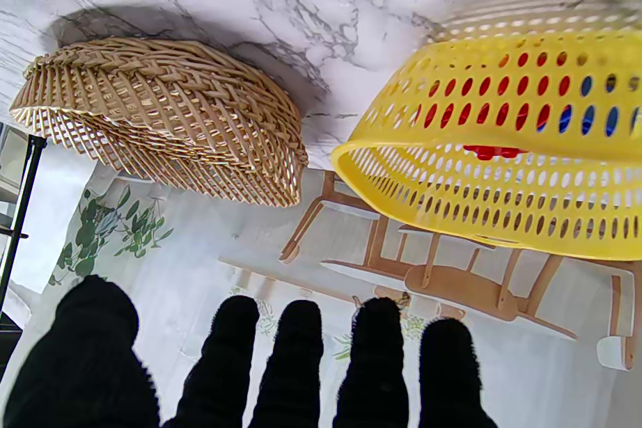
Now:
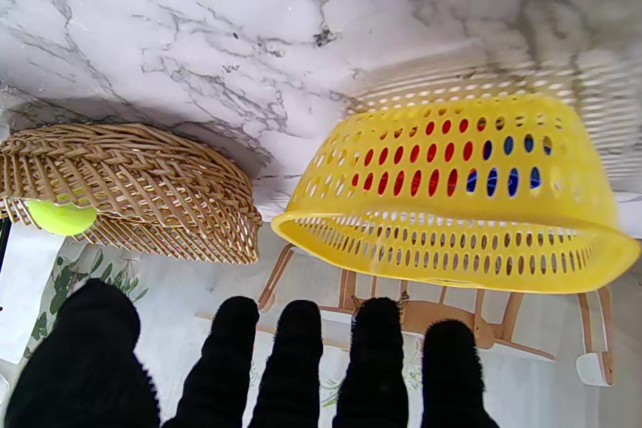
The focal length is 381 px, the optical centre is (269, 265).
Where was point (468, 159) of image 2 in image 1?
[563, 94]
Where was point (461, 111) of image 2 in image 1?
[559, 44]
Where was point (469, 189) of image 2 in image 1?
[560, 125]
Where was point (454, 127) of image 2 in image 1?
[550, 60]
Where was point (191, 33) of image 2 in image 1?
out of view
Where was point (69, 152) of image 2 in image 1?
[124, 64]
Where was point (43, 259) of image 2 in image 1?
[69, 192]
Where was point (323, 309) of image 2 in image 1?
[346, 265]
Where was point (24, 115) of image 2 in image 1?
[76, 24]
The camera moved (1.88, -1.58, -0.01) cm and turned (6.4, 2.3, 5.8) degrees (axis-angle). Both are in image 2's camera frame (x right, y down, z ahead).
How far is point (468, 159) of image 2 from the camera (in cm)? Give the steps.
In image 1: (563, 94)
Lens distortion: small
Corrected for the turn = (563, 94) rotated by (-6.4, -2.3, -5.8) degrees = (512, 121)
Shift in x = 512 − 468 = 44 px
Pixels from centre = 512 − 269 = 243 px
Depth = (focal length × move right − pixels from centre × move ahead) / shift = (381 × 1.88 − 243 × (-0.01)) / 44 = (716.28 − (-2.43)) / 44 = 718.71 / 44 = 16.3 cm
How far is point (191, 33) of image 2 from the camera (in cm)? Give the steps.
In image 1: out of view, so can't triangulate
Estimated depth ≈ 17.3 cm
